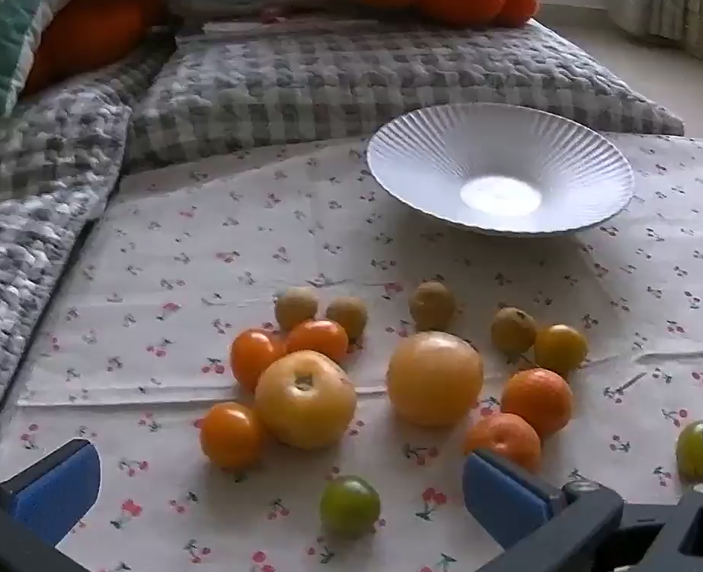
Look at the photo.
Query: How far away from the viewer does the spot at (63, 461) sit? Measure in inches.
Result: Roughly 4.4 in
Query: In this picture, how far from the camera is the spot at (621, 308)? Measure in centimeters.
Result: Roughly 35.4 cm
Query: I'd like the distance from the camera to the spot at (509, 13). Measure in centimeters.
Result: Roughly 65.0 cm
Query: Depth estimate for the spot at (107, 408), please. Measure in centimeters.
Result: Roughly 31.2 cm
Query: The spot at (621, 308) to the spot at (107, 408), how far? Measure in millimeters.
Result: Roughly 337 mm
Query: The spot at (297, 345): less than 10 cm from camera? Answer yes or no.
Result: No
